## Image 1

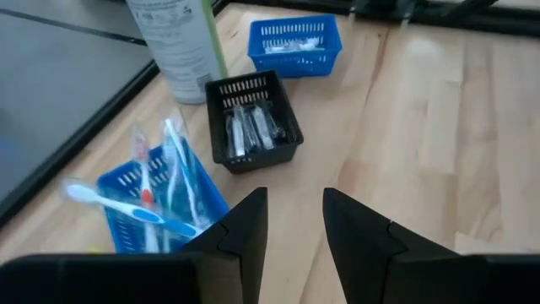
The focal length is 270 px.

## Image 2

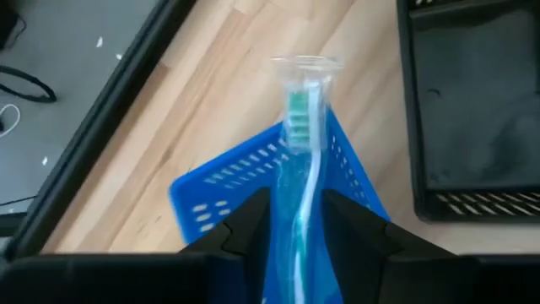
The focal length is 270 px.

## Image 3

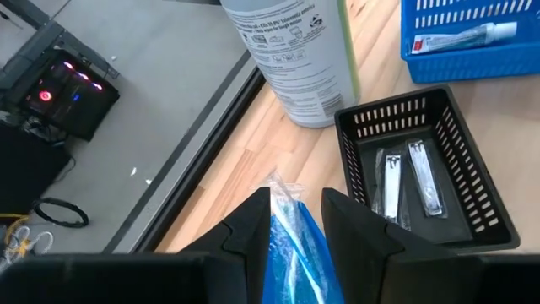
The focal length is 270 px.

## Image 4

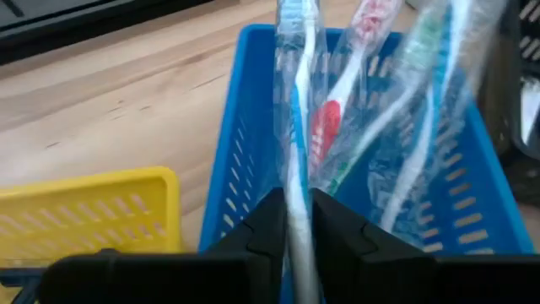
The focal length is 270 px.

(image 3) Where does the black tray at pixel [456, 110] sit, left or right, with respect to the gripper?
right

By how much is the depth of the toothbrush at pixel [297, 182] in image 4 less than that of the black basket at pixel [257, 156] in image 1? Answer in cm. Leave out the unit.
24.3

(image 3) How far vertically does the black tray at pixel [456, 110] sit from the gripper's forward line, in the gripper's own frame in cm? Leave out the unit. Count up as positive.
0.9

